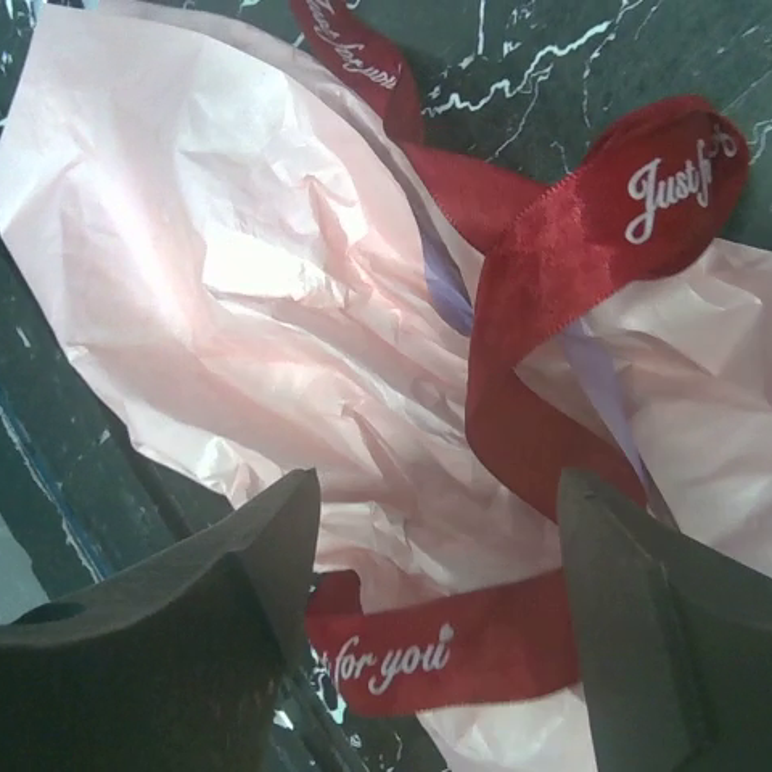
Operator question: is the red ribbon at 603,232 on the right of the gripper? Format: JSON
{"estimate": true}
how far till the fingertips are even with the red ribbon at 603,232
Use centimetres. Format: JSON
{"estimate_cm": 3.2}
